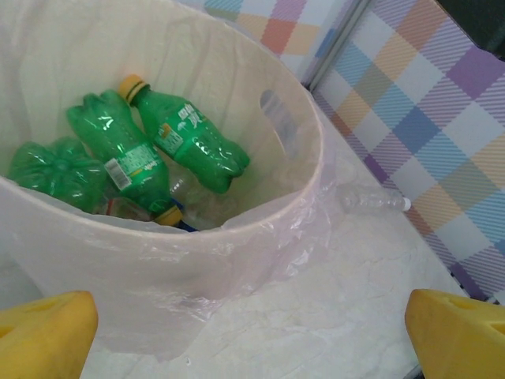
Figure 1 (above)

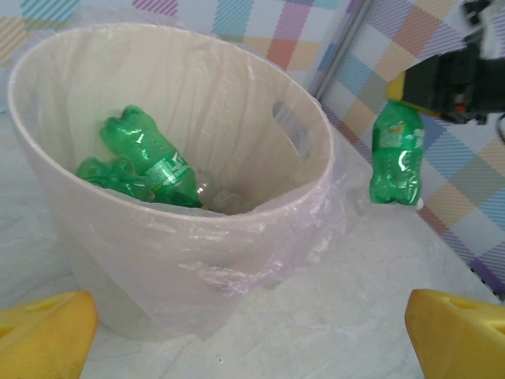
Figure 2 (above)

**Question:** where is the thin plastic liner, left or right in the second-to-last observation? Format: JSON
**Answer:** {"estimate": "left"}

